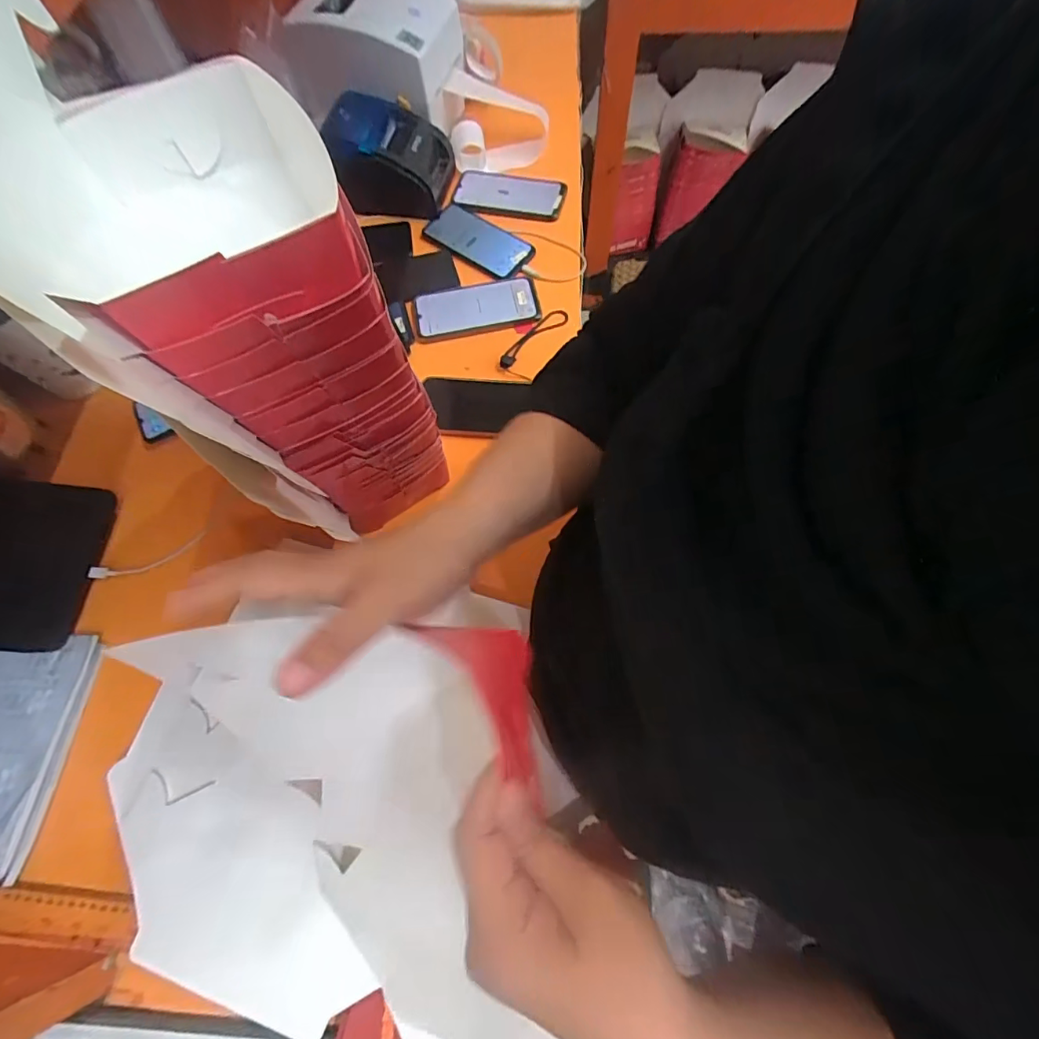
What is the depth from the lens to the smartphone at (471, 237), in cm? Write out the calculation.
Opposite edges: (434, 219), (523, 267)
Physical span across the view ≈ 15.2 cm
Span in the image = √((523 - 434)² + (267 - 219)²) = 101 px
Focal length ≈ 490 px
Distance = focal length · physical span / span in the image = 490 · 15.2 / 101 = 73.7 cm
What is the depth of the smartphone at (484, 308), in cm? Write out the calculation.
Opposite edges: (414, 321), (537, 297)
Physical span across the view ≈ 17.5 cm
Span in the image = √((537 - 414)² + (321 - 297)²) = 125 px
Distance = focal length · physical span / span in the image = 490 · 17.5 / 125 = 68.6 cm
